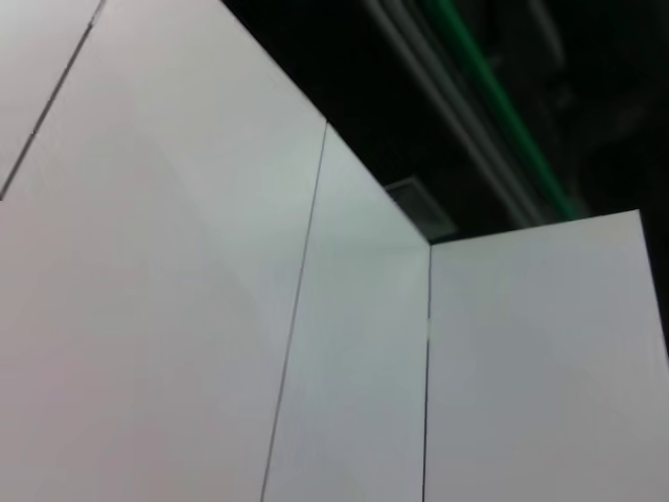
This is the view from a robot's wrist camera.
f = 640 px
Q: What's the distance from my viewpoint to the point at 369,468 in mm? Leave out the unit.
A: 954
Q: Determine the distance from the point at 476,337 to the point at 607,350. Give it in mm. Leave out the unit.
A: 219
Q: i need the depth for the point at 70,319
Give it in mm. Leave out the unit.
A: 568
Q: How far is the point at 476,337 from me, looking through this camera in mm? Leave out the unit.
A: 1168
Q: Give the depth of the point at 614,162 relative to the camera. Give it in mm. Leave out the unit.
A: 3117
Q: Depth of the point at 607,350 from the viewer in mm? Leave out the unit.
A: 1056
Q: From where this photo was taken, how far away is the point at 287,173 in mm? Leave out the unit.
A: 917
